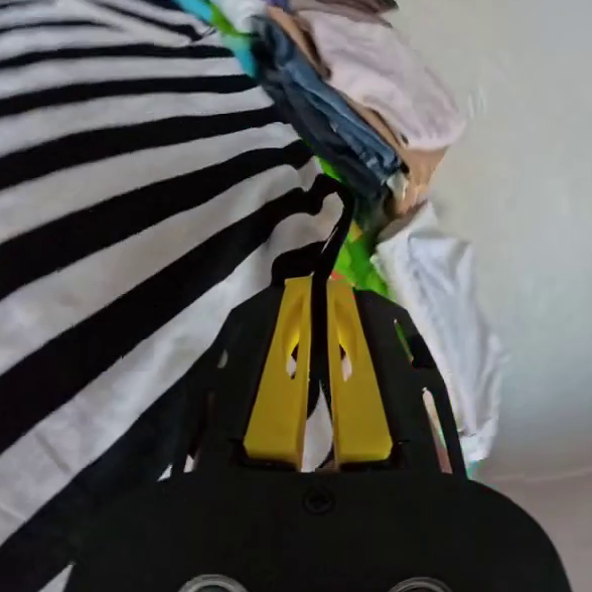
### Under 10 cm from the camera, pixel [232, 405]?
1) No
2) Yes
2) Yes

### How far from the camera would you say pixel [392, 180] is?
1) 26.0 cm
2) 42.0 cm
2) 42.0 cm

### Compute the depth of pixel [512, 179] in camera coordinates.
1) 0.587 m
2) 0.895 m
1) 0.587 m

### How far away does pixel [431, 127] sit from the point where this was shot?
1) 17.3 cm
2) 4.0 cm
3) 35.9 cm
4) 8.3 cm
3) 35.9 cm

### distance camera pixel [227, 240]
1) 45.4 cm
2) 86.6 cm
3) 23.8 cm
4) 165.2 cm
3) 23.8 cm

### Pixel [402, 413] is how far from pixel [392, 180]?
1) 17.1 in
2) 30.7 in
1) 17.1 in

